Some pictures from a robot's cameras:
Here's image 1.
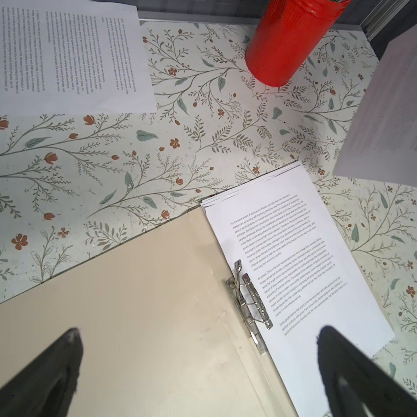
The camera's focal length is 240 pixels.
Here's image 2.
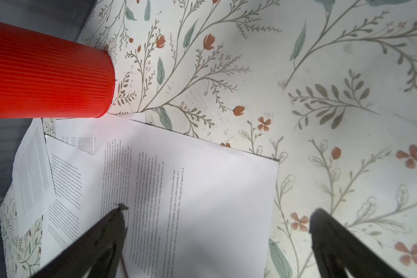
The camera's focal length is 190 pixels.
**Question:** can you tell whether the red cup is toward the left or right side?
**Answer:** Left.

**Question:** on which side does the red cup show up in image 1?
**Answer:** Right.

